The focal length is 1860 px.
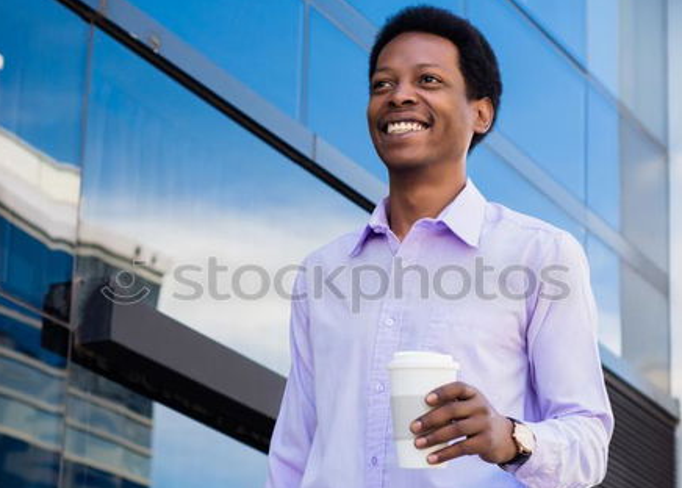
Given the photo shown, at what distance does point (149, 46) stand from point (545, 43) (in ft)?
19.2

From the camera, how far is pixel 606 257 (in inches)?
592

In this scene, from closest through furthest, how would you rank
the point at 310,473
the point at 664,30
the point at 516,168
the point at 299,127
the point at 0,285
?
the point at 310,473 → the point at 0,285 → the point at 299,127 → the point at 516,168 → the point at 664,30

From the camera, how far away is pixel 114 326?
8187 mm

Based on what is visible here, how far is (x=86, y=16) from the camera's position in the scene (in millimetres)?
8491

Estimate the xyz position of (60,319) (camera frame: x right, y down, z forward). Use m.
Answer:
(-1.22, 0.33, 8.07)

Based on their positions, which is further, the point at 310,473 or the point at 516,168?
the point at 516,168

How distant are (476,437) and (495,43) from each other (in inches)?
407

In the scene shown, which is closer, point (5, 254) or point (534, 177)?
point (5, 254)

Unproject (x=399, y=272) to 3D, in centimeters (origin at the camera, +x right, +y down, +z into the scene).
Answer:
(12, 6, 368)

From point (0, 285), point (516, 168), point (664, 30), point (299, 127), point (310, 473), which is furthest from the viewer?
point (664, 30)

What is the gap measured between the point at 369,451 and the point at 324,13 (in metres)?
7.47

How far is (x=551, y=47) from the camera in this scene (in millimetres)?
14298

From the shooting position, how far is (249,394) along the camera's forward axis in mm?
9313

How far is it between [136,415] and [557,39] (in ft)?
22.5

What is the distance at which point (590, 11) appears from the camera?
15347mm

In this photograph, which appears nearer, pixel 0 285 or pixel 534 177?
pixel 0 285

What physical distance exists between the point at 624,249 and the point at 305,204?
18.8ft

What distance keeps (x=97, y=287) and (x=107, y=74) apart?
103 centimetres

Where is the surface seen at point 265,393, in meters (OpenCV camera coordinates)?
(-0.39, 0.76, 9.45)

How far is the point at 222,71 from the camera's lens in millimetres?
9497

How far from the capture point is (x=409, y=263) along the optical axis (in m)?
3.69

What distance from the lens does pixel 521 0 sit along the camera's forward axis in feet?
45.4
